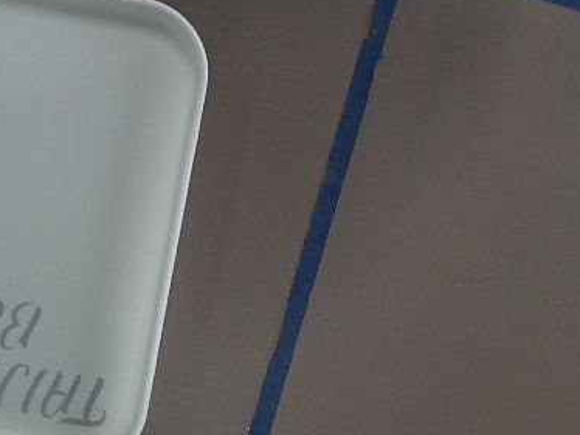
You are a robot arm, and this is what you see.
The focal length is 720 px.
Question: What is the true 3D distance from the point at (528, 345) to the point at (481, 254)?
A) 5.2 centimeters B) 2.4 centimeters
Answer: A

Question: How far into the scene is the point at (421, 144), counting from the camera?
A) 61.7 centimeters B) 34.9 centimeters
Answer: B

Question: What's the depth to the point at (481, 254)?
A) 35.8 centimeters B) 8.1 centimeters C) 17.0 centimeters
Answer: A

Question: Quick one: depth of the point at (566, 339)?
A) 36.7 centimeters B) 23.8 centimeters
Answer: A

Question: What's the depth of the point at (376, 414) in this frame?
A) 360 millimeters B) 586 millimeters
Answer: A

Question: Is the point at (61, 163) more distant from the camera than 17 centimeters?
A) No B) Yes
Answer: B

